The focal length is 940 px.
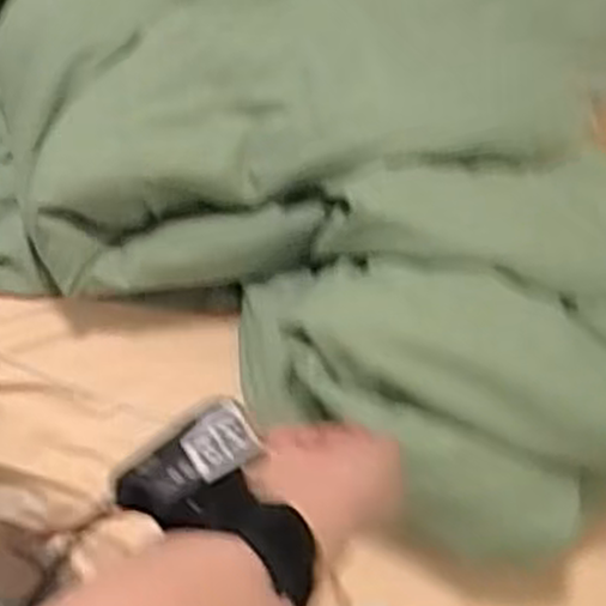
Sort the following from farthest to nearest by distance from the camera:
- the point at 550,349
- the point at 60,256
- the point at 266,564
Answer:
1. the point at 60,256
2. the point at 550,349
3. the point at 266,564

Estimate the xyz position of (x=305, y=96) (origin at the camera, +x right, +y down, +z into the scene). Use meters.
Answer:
(0.001, -0.177, 0.812)

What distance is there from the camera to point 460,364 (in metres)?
0.75

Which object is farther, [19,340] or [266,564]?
[19,340]

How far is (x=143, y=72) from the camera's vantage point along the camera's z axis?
0.84m

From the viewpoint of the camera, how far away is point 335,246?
80.9 cm

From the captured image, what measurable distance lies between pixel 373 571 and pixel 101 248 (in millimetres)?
366

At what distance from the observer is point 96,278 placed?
839 millimetres

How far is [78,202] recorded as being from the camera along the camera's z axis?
2.627 ft

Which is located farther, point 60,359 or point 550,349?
point 60,359

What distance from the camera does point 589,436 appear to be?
759 mm

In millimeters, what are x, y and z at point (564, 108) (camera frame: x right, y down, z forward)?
(220, -168, 852)

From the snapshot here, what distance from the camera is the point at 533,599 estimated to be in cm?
83.8

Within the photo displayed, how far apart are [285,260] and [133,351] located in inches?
6.78

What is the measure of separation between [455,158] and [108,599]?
1.747 feet

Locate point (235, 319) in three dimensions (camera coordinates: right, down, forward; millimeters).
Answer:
(-67, 15, 923)

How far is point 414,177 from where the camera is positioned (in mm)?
790

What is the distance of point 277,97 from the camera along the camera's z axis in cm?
81.1

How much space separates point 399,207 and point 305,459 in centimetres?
30.2

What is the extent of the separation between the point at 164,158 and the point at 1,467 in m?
0.34

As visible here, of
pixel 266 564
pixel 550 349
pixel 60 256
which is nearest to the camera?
pixel 266 564

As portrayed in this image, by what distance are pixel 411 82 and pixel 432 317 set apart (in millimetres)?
213
